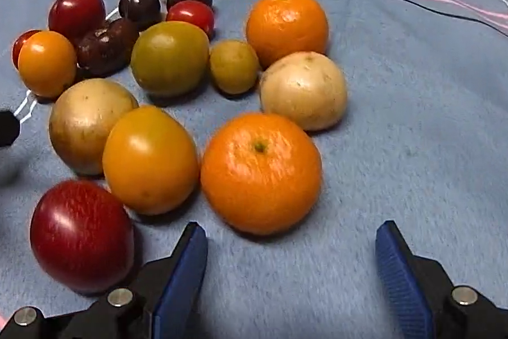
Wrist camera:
the large orange @ x=262, y=168 breadth: 1.7 inches
the large orange @ x=262, y=168 camera range: 4.5 inches
farther object (the dark red speckled plum @ x=80, y=229 | the smooth orange fruit @ x=149, y=160): the smooth orange fruit
